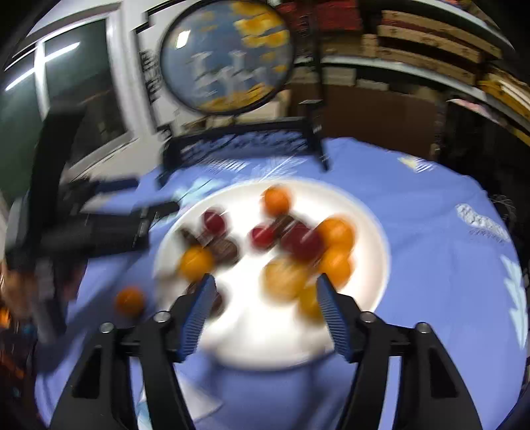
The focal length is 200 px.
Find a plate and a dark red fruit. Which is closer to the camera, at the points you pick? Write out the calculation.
Plate: at (258, 333), depth ≈ 16.5 cm
Dark red fruit: at (262, 235), depth ≈ 22.7 cm
Comparison: 16.5 < 22.7
Closer: plate
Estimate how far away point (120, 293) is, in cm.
18.0
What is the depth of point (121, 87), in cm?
83.1
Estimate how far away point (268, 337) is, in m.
0.160
